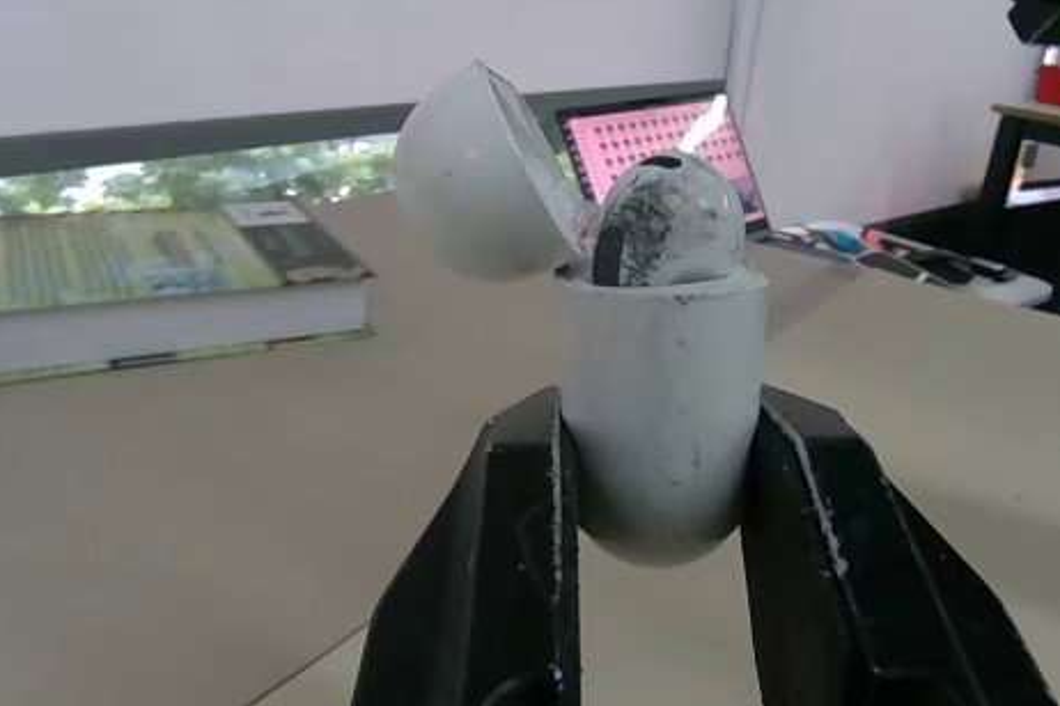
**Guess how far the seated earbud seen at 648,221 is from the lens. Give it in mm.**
80 millimeters

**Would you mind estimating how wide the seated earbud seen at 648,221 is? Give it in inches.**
0.5 inches

